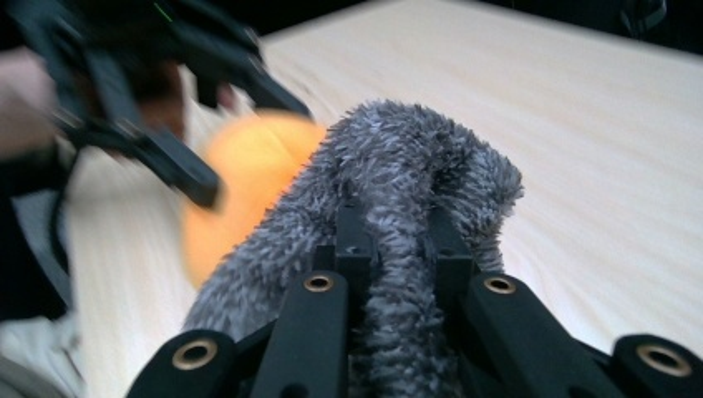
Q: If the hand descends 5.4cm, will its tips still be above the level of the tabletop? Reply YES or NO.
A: YES
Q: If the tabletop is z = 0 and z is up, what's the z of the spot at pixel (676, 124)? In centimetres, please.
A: around 0.0cm
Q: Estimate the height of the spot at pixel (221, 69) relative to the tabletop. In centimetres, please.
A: around 11.9cm
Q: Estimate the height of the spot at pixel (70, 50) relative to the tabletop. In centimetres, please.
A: around 14.4cm
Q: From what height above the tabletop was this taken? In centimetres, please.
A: around 19.6cm
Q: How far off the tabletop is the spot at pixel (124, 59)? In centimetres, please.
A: around 13.3cm
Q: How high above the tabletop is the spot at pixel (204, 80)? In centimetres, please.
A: around 11.1cm
